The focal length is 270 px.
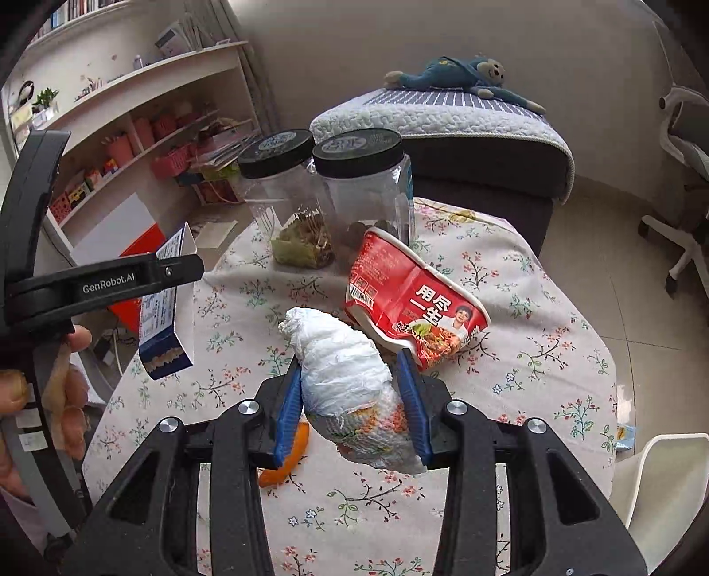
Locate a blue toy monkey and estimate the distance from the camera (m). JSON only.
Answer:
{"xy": [461, 75], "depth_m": 0.547}

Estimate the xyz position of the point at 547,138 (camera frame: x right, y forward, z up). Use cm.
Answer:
(34.3, 34.2, 27.1)

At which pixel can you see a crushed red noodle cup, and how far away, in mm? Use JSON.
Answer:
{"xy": [411, 305], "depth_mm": 248}

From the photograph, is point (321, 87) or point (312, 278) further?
point (321, 87)

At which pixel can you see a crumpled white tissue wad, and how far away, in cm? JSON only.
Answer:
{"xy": [346, 377], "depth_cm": 10.2}

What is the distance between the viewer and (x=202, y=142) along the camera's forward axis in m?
0.903

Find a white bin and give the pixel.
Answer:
[660,478]

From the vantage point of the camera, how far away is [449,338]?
0.228 metres

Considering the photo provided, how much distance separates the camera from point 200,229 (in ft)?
3.488

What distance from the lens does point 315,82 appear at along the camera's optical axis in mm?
935

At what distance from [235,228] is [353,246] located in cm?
85.8

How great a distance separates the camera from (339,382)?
100 millimetres

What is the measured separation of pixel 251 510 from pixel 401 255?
24.0cm

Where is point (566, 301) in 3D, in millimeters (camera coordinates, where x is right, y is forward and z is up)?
(284, 287, -16)

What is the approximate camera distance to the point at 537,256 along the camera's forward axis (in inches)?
21.50

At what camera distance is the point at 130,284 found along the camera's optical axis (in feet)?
0.299

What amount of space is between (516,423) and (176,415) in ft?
1.175

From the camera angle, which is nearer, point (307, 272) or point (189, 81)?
point (307, 272)

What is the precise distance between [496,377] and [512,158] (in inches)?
15.66

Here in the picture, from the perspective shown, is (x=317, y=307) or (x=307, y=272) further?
(x=307, y=272)

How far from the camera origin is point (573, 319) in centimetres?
24.6
